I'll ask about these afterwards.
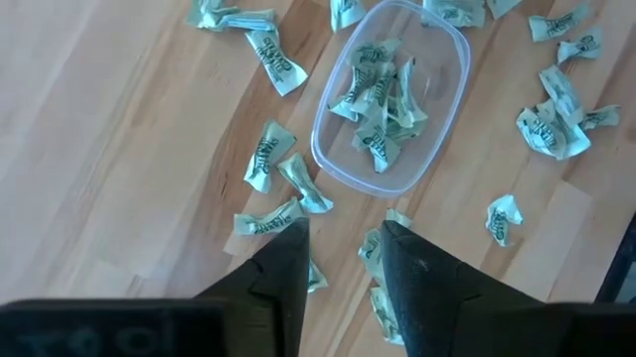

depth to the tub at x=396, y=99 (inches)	11.1
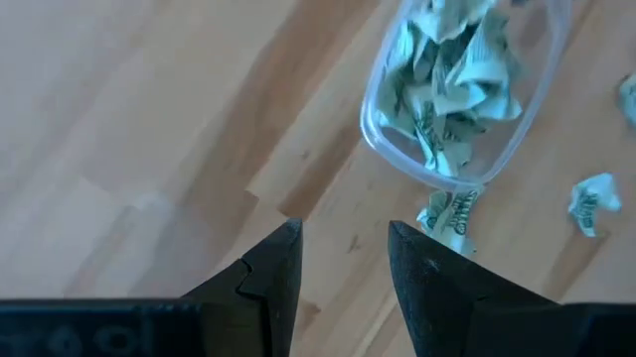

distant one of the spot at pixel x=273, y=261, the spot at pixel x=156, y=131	spot at pixel x=156, y=131
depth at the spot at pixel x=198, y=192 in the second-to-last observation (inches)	10.7
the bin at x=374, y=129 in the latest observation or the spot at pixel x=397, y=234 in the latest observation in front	spot at pixel x=397, y=234 in the latest observation
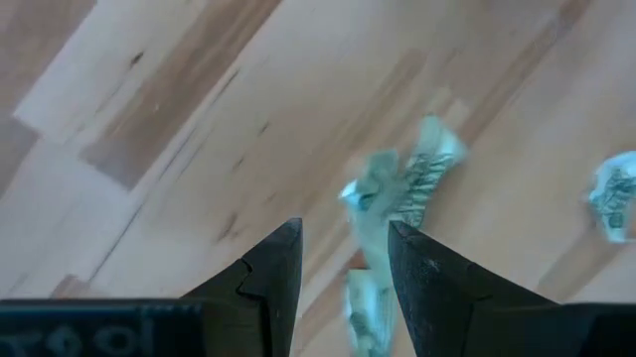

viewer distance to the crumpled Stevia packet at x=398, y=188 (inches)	5.1
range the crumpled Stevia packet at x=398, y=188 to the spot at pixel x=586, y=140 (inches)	4.1
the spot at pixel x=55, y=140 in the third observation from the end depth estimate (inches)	10.1
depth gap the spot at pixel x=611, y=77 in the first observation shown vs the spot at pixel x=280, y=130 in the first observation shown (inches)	1.9
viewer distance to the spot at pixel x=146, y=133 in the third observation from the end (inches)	10.5
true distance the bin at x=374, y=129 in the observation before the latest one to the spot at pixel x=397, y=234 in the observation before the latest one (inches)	4.6
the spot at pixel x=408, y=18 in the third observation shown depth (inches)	4.9
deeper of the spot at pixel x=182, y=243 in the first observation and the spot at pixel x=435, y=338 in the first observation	spot at pixel x=182, y=243 in the first observation
